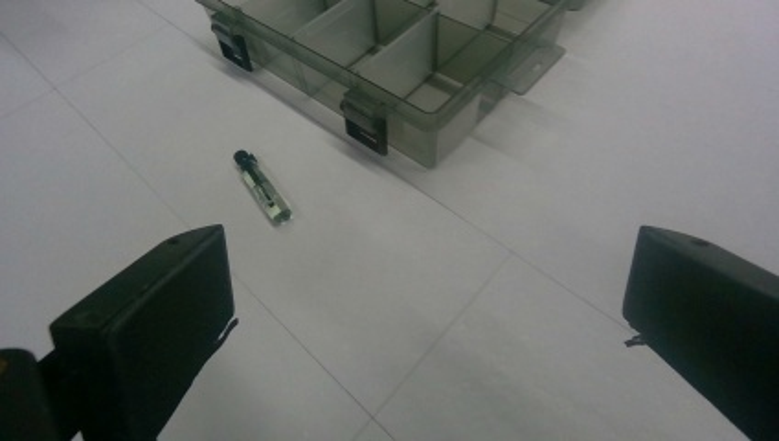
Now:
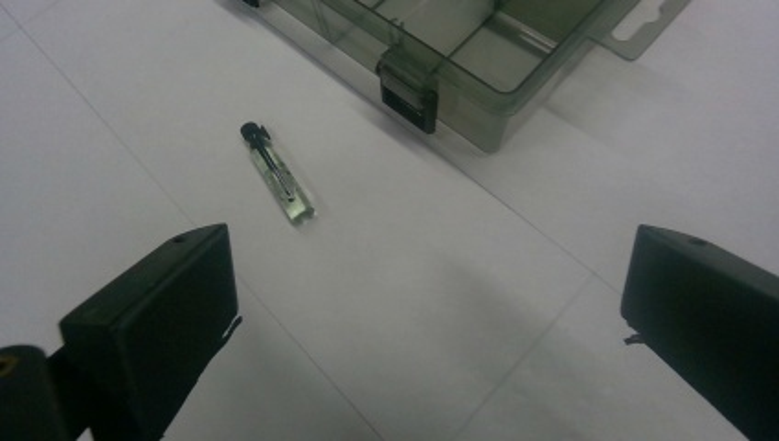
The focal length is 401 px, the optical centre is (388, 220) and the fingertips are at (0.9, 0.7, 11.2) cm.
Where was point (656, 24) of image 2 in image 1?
[537, 72]
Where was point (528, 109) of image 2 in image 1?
[454, 132]
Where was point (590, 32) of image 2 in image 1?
[493, 77]
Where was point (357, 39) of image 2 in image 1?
[328, 92]
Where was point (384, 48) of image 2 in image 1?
[346, 89]
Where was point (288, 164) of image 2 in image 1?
[271, 180]
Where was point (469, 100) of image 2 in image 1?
[408, 123]
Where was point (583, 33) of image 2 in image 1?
[487, 78]
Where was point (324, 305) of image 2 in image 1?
[297, 286]
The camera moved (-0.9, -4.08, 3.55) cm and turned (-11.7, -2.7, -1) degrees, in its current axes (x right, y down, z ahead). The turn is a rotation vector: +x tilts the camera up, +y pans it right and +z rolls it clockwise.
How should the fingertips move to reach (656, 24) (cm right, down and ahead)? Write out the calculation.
In image 1: (537, 72)
Lens distortion: small
With the camera's turn undone = (537, 72) rotated by (11.7, 2.7, 1) degrees = (580, -31)
Parallax in x = 580 - 656 = -76 px
Pixels from centre = 580 - 388 = 192 px
Depth = (focal length · move right - pixels from centre · move ahead) / parallax = (401 · (-0.9) - 192 · 3.55) / (-76) = (-360.9 - 681.6) / (-76) = -1042.5 / (-76) = 13.7 cm
Right of the camera ≈ 9.3 cm
Down from the camera ≈ -6.8 cm
Offset = (right, down, depth) - fingertips = (9.3, -6.8, 13.7) - (0.9, 0.7, 11.2) = (8.4, -7.5, 2.5) cm
Would the fingertips close on that exact spot? no
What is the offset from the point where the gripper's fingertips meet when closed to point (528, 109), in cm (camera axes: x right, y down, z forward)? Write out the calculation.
In image 1: (454, 132)
Lens distortion: small
With the camera's turn undone = (454, 132) rotated by (11.7, 2.7, 1) degrees = (481, 41)
Parallax in y = 41 - 109 = -68 px
Pixels from centre = 41 - 220 = -179 px
Depth = (focal length · move down - pixels from centre · move ahead) / parallax = (401 · (-4.08) - (-179) · 3.55) / (-68) = (-1636.08 - (-635.45)) / (-68) = -1000.63 / (-68) = 14.7 cm
Right of the camera = (x - centre x) · depth / focal length = (528 - 388) · 14.7 / 401 = 5.1 cm
Down from the camera = (y - centre y) · depth / focal length = (109 - 220) · 14.7 / 401 = -4.1 cm
Offset = (right, down, depth) - fingertips = (5.1, -4.1, 14.7) - (0.9, 0.7, 11.2) = (4.2, -4.8, 3.5) cm
Would the fingertips close on that exact spot? no
